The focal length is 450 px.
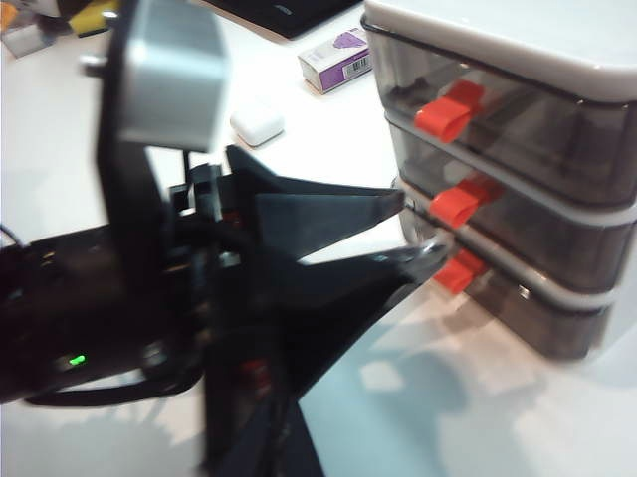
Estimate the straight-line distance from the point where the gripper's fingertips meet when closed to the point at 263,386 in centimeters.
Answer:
4.8

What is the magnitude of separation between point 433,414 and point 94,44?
844mm

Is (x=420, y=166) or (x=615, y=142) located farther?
(x=420, y=166)

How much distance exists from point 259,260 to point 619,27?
5.14 inches

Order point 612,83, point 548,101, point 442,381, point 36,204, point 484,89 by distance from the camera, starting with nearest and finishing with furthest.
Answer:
1. point 612,83
2. point 548,101
3. point 484,89
4. point 442,381
5. point 36,204

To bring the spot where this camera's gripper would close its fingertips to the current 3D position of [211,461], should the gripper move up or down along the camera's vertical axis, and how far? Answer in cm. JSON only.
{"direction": "down", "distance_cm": 2.4}

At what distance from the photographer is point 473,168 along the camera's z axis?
19.4 cm

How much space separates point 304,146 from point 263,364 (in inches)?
11.93

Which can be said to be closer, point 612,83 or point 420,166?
point 612,83

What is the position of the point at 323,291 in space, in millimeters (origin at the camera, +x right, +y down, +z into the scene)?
(0, 19, 156)

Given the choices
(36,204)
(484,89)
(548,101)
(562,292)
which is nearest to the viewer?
(548,101)

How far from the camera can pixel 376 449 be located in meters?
0.222

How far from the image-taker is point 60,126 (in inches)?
23.13

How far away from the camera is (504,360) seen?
235mm

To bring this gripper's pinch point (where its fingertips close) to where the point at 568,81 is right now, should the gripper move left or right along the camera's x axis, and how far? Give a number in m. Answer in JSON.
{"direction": "right", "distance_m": 0.079}

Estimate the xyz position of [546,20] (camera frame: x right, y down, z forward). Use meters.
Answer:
(0.071, -0.069, 0.145)

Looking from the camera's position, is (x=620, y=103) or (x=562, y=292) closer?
(x=620, y=103)

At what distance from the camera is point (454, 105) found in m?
0.175

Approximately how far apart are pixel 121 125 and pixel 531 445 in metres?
0.210

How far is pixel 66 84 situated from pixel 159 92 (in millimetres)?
708

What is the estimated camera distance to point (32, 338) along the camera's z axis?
151 millimetres

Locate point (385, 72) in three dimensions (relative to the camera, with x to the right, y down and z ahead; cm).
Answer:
(2.9, -7.7, 21.2)

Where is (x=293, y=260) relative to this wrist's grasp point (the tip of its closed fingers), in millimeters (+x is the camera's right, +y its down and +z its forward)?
(-2, -29, 67)

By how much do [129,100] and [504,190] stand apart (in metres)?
0.151

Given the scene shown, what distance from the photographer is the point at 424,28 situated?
0.569ft

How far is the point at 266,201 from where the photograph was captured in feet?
0.658

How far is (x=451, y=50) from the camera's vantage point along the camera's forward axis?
6.58 inches
